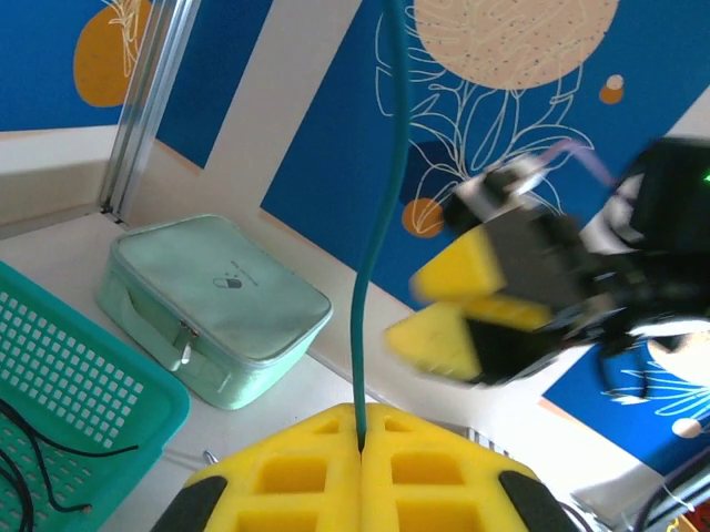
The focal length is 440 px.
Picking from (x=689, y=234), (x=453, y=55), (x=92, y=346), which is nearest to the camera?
(x=689, y=234)

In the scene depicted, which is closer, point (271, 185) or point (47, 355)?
point (47, 355)

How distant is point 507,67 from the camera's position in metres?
0.552

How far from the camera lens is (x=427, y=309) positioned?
29.2 cm

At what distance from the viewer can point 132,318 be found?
502mm

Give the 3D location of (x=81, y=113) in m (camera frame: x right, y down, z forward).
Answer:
(-0.381, -0.211, 0.600)

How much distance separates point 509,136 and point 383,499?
1.939 feet

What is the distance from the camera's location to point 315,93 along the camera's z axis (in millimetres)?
623

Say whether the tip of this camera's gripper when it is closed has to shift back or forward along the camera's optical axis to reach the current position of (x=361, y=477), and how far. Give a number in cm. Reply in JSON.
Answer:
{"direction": "back", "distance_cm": 2.6}

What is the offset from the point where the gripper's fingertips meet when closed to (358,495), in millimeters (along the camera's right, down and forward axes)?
(-1, -1, -30)

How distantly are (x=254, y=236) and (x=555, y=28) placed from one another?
20.26 inches

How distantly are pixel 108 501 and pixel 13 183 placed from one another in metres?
0.482

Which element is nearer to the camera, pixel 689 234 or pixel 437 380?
pixel 689 234

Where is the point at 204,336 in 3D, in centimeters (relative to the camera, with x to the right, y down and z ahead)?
(-16.5, 7.8, 47.7)

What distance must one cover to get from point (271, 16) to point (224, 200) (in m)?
0.282

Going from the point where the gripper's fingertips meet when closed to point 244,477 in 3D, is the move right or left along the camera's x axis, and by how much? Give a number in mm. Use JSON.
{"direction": "left", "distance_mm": 18}

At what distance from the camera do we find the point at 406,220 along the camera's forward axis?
0.649 m

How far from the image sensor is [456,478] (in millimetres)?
71

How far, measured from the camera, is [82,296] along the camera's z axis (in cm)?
55.2

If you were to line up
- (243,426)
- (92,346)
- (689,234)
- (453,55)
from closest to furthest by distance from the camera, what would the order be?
(689,234) < (92,346) < (243,426) < (453,55)

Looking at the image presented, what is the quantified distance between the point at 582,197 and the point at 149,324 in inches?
22.26

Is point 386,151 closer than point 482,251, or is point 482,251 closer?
point 482,251

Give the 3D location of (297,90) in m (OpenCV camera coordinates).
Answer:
(-0.083, -0.253, 0.627)

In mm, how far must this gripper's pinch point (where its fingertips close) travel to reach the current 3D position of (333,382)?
579

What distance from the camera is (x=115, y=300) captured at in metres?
0.517

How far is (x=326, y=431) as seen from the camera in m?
0.081

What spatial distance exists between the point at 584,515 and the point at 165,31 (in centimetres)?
98.8
